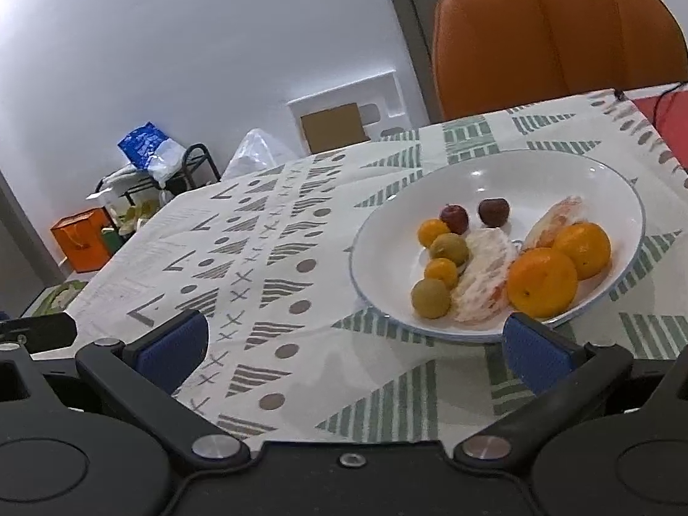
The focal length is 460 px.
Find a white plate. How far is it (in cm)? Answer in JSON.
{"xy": [389, 260], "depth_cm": 33.8}
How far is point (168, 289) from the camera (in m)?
0.437
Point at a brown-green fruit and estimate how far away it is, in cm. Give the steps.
Position in the image: (430, 296)
Opposite edges: (411, 298), (450, 298)
Span in pixels = 450 - 411 = 39 px
Physical span ≈ 2.5 cm
Distance = focal length × physical span / span in pixels = 460 × 2.5 / 39 = 29.5 cm
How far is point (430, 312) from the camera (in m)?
0.277
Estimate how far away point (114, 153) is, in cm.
213.6
